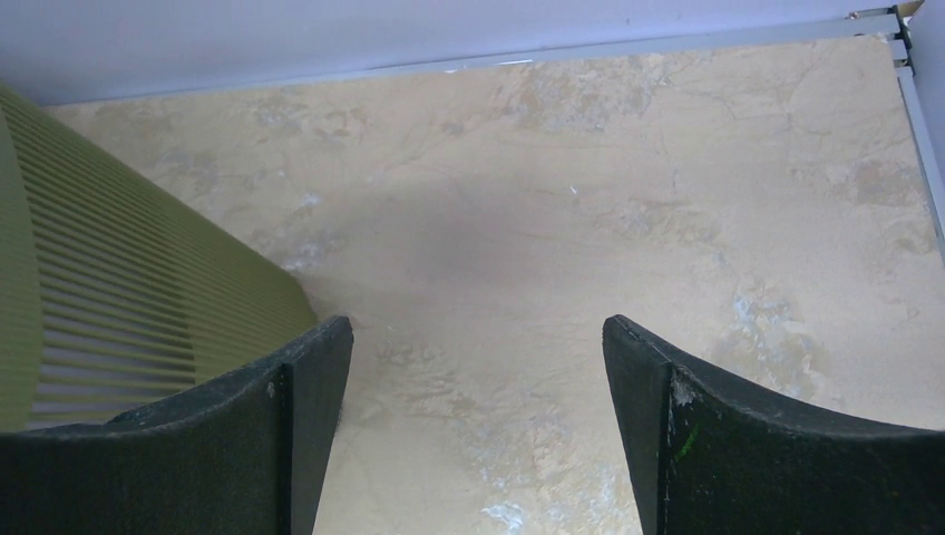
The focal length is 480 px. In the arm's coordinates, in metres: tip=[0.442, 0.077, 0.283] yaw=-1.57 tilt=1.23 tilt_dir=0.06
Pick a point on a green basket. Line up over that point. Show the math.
Green basket: pixel (100, 256)
Where the gripper would land: (533, 395)
Gap right in the image ~ -0.177 m
Gap up in the image ~ 0.044 m
Image right, in the arm's axes = (cos(yaw), sin(yaw)) = (cos(-1.57), sin(-1.57)) = (0.001, -1.000)
Image up, in the arm's axes = (-sin(yaw), cos(yaw)) = (1.000, 0.001)
Move = gap right * image right + gap up * image up = -0.177 * (0.001, -1.000) + 0.044 * (1.000, 0.001) = (0.044, 0.177) m
Goal = tip + move = (0.442, 0.077) + (0.044, 0.177) = (0.486, 0.254) m
Length of the move = sqrt(0.044**2 + 0.177**2) = 0.182 m
Lined up already (within 0.02 m)? 0.182 >= 0.02, so no
